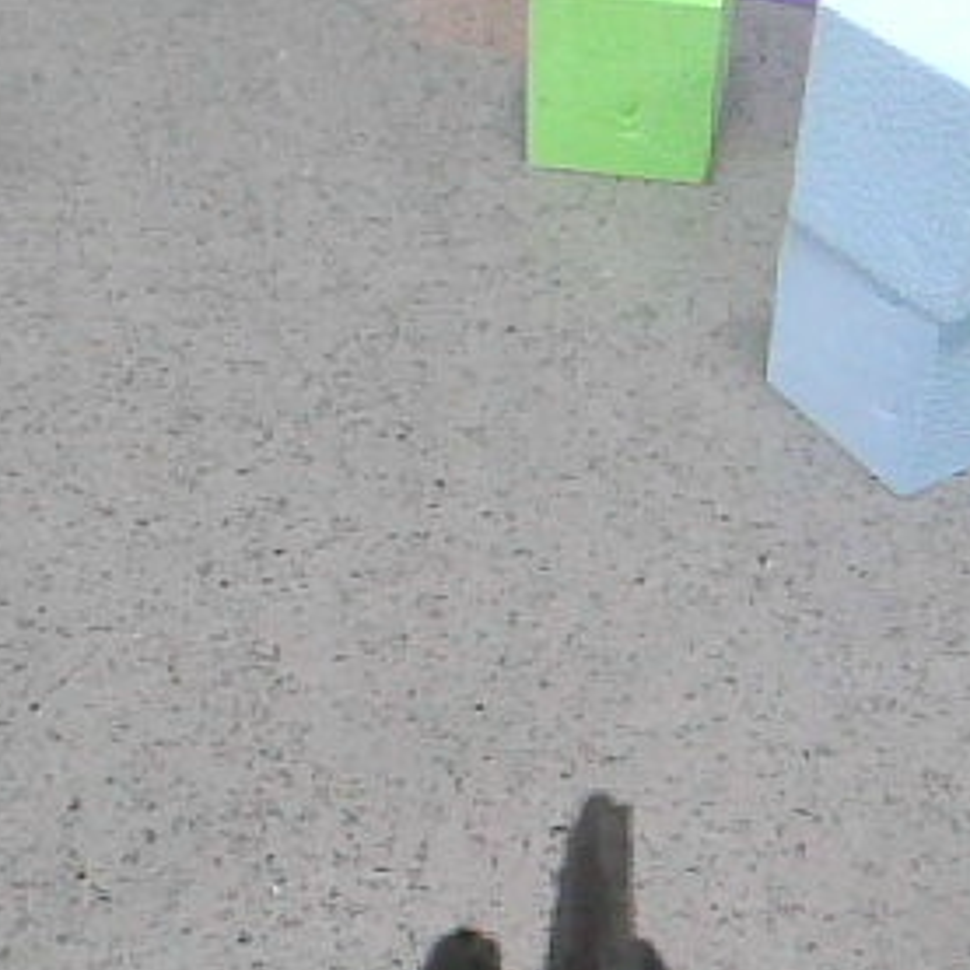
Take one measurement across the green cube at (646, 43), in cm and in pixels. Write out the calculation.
Actual span ≈ 6.2 cm
Opposite edges: (529, 32), (727, 51)
Apparent span = √((727 − 529)² + (51 − 32)²) = 199 px
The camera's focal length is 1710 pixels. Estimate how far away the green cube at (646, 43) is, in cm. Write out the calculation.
Depth = focal length × actual span / apparent span = 1710 × 6.2 / 199 = 53.3 cm
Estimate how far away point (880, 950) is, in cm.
36.4
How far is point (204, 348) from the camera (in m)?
0.503
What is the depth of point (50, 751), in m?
0.398
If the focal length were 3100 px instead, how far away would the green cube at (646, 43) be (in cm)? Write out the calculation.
Depth = focal length × actual span / apparent span = 3100 × 6.2 / 199 = 96.6 cm
